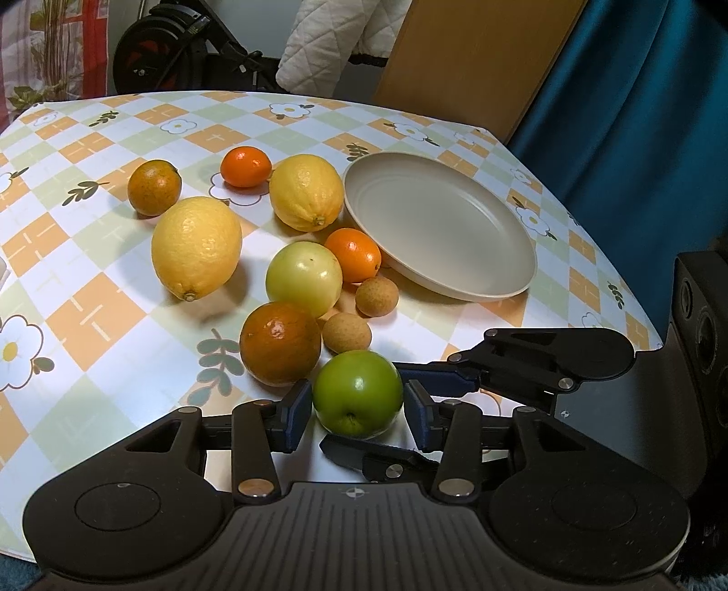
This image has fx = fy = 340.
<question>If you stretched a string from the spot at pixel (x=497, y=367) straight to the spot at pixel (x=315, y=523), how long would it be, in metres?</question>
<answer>Estimated: 0.130 m.</answer>
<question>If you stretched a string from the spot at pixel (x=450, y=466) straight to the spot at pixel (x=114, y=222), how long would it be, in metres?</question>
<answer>Estimated: 0.276 m.</answer>
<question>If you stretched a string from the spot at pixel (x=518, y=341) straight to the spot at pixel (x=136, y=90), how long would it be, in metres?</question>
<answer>Estimated: 1.487 m.</answer>
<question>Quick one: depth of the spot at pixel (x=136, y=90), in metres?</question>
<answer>Looks like 0.913 m.</answer>
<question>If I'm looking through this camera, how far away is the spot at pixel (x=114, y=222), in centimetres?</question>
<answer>Around 21.3 cm.</answer>
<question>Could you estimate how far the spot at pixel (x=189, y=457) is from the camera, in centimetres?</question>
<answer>Roughly 7.1 cm from the viewpoint.</answer>
